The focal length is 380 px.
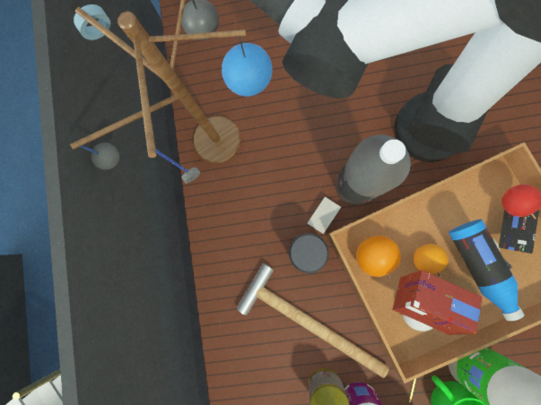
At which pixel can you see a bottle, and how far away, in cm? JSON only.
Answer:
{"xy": [372, 169], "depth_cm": 56.1}

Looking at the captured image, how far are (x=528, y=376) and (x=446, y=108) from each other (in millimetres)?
421

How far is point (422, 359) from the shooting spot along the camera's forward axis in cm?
76.1

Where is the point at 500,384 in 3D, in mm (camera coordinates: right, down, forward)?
(346, 276, 601)

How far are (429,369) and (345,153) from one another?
1.460 ft

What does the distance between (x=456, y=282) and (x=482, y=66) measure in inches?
18.02

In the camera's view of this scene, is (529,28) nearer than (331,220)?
Yes

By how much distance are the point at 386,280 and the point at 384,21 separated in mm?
524

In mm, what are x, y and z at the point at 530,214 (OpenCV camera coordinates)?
(486, 22, 745)

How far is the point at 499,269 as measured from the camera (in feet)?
2.263

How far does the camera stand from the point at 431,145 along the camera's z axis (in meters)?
0.748

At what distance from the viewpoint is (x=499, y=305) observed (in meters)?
0.706

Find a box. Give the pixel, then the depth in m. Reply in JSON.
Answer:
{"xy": [438, 304], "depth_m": 0.655}

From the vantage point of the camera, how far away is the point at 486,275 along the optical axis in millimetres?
695

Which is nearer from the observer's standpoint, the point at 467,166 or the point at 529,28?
the point at 529,28

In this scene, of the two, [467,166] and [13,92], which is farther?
[13,92]

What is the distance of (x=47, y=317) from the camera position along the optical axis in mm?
1732

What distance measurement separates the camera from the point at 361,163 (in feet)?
1.894

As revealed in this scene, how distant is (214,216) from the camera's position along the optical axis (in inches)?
32.98

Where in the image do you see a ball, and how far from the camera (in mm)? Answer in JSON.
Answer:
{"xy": [247, 69], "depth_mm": 470}
